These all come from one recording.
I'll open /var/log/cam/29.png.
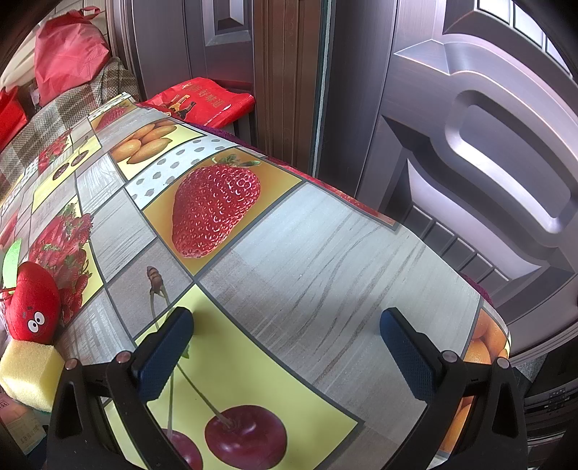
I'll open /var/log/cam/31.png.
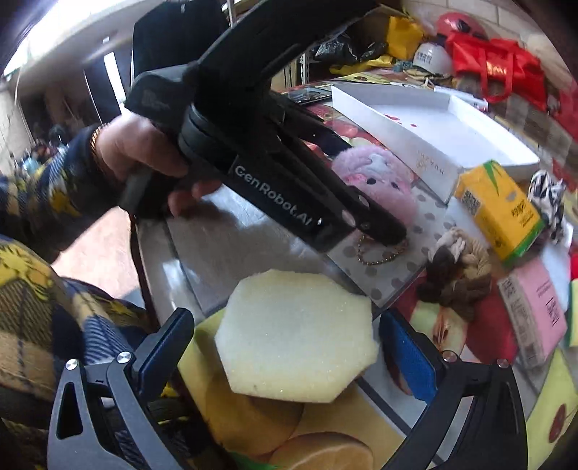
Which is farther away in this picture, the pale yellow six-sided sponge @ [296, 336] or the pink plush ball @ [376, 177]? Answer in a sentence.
For the pale yellow six-sided sponge @ [296, 336] versus the pink plush ball @ [376, 177], the deeper object is the pink plush ball.
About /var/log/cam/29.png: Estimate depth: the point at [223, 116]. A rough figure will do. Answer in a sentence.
The picture puts the point at [223, 116] at a depth of 45cm.
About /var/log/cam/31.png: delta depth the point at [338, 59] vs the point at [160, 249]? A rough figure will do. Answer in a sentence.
How much farther the point at [338, 59] is than the point at [160, 249] from the camera: 63cm.
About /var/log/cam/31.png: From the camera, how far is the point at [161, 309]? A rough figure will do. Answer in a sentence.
The camera depth at the point at [161, 309] is 12cm.
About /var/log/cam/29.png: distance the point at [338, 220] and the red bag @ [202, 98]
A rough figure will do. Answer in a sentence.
The distance of the point at [338, 220] from the red bag @ [202, 98] is about 58cm.
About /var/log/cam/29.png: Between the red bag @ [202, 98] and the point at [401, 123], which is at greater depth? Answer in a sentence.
Between the point at [401, 123] and the red bag @ [202, 98], the one that lies farther from the camera is the red bag @ [202, 98].
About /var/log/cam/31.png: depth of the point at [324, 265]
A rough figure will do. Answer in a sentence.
Looking through the camera, the point at [324, 265] is about 13cm away.
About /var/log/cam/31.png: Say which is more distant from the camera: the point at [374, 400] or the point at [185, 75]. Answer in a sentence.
Seen from the camera, of the point at [374, 400] and the point at [185, 75] the further one is the point at [374, 400].
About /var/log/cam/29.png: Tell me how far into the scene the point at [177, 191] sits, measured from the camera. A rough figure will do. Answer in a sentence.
Looking through the camera, the point at [177, 191] is about 16cm away.
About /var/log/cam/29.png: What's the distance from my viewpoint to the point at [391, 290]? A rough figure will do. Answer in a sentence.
The camera is separated from the point at [391, 290] by 11cm.
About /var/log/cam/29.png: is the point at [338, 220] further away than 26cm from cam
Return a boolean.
False
